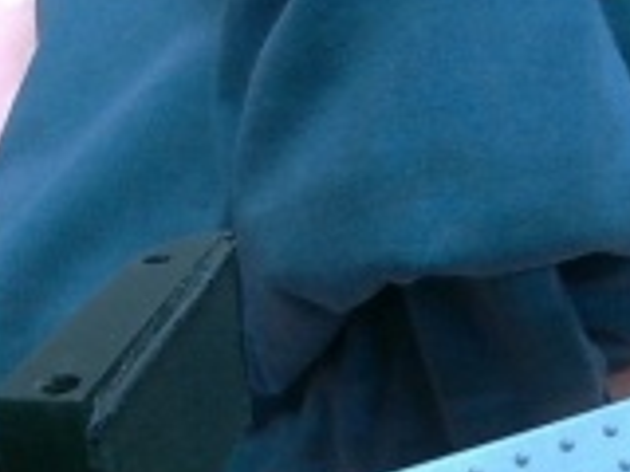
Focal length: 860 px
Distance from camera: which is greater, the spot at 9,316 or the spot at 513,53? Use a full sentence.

Checking the spot at 9,316 against the spot at 513,53, the farther from the camera turns out to be the spot at 9,316.

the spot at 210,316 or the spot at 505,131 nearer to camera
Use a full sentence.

Between the spot at 210,316 and the spot at 505,131, the one that comes first in depth is the spot at 210,316.

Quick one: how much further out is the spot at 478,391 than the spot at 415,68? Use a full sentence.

The offset in depth of the spot at 478,391 relative to the spot at 415,68 is 24 millimeters.

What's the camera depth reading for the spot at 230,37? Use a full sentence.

The image puts the spot at 230,37 at a depth of 166 millimeters.

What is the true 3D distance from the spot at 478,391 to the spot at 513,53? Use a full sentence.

distance from the spot at 478,391 to the spot at 513,53 is roughly 59 millimeters

